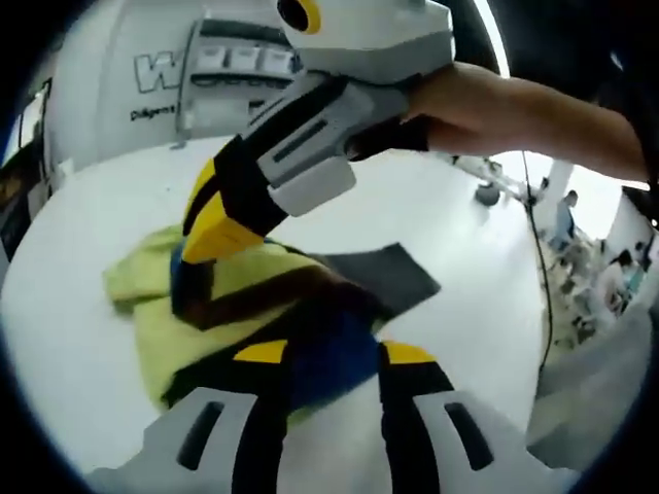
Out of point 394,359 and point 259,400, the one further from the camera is point 394,359.
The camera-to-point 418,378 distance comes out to 7.1 centimetres.
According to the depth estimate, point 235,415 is 4.5 centimetres from the camera.
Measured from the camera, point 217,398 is 5.1 centimetres away.
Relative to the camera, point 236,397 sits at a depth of 5.4 centimetres.
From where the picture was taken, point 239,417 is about 4.5 centimetres away.
